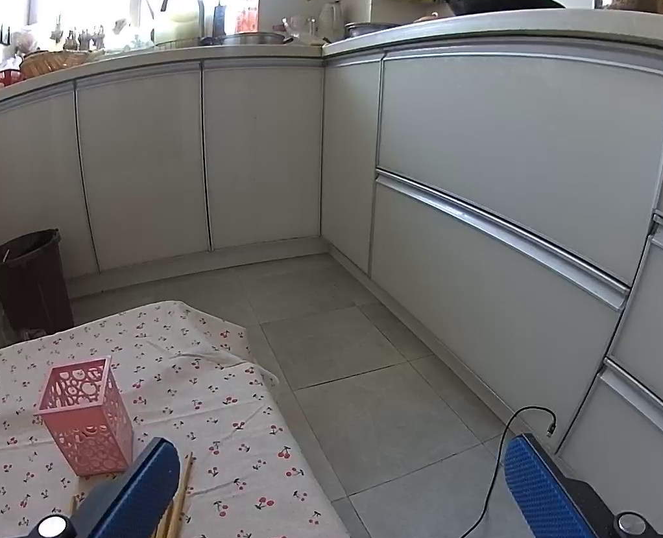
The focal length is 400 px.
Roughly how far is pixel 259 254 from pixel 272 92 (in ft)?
1.888

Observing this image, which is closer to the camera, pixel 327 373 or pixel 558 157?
pixel 558 157

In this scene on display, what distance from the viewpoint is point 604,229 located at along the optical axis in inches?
17.91

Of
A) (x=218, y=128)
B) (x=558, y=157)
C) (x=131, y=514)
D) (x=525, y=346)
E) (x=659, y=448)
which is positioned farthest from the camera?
(x=218, y=128)

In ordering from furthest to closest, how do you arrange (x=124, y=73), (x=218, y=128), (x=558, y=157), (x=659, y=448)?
(x=218, y=128) → (x=124, y=73) → (x=558, y=157) → (x=659, y=448)

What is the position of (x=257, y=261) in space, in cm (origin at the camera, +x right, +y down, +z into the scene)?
(-26.9, -3.0, 144.0)

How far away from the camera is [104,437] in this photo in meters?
0.315

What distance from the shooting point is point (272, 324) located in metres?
1.093

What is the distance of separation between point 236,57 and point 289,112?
0.260 metres

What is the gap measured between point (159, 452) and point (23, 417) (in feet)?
1.572

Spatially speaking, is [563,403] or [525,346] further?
[525,346]

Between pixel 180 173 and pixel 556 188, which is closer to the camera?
pixel 556 188

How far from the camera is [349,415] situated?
0.777m

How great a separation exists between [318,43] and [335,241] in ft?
2.494

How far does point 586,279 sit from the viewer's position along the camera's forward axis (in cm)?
49.6

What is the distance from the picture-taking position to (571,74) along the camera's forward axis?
0.453m

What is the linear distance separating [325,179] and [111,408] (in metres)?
1.146

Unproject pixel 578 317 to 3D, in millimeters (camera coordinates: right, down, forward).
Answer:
(369, 61, 513)

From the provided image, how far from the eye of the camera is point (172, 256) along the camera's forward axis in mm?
1297

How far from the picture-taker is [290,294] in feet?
4.124

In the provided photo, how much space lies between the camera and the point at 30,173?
971mm

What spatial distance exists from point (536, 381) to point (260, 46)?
1.183 metres

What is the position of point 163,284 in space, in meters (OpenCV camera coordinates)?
(-0.582, 0.041, 1.303)
